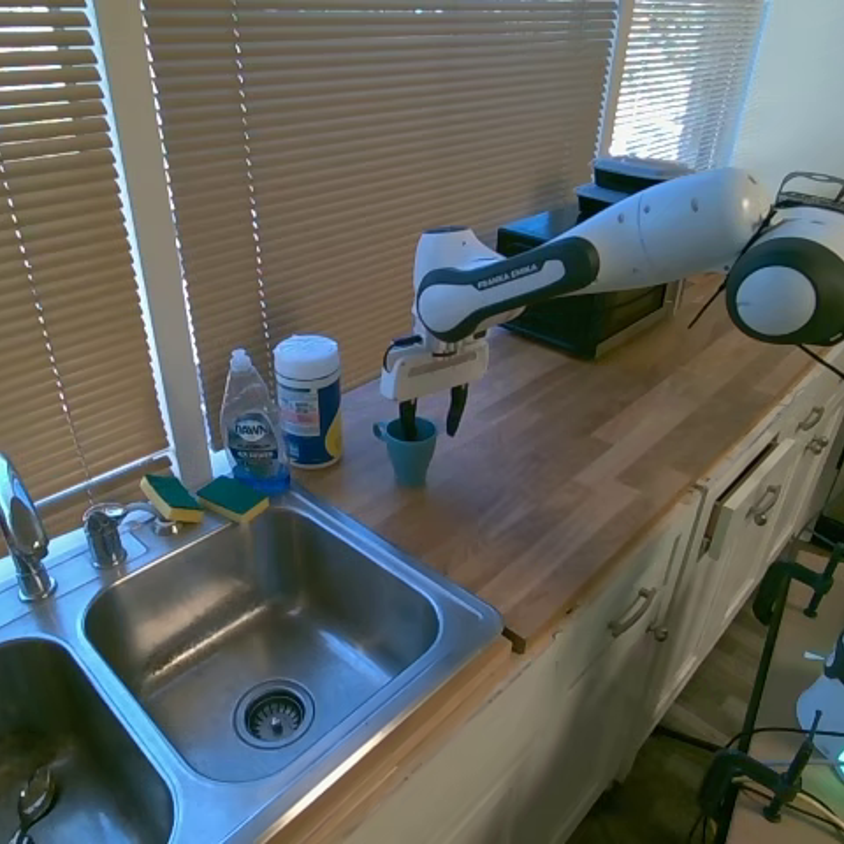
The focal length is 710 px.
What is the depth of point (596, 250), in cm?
80.2
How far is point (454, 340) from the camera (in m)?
0.94
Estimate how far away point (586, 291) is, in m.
0.83
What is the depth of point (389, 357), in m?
1.06
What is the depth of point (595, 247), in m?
0.80
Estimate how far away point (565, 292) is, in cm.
83.1
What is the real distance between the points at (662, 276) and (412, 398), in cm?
42.2
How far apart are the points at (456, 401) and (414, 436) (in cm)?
9.6
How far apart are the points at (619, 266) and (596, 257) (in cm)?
2.8
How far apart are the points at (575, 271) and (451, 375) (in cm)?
34.8
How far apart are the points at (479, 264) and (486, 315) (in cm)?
10.2
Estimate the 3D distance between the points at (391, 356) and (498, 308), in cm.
22.5
